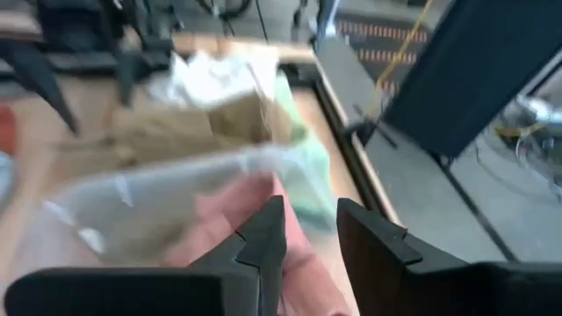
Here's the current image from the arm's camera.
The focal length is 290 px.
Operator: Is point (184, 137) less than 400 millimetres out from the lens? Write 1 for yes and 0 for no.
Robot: 1
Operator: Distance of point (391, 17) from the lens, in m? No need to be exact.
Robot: Maybe 3.34 metres.
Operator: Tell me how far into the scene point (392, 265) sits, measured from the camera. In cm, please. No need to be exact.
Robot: Maybe 6 centimetres.
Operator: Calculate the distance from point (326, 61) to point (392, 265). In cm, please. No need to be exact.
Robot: Best guess: 245 centimetres.
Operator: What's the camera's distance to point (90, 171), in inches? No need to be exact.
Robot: Somewhere near 11 inches.
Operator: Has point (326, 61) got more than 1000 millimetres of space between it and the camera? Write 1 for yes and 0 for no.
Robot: 1
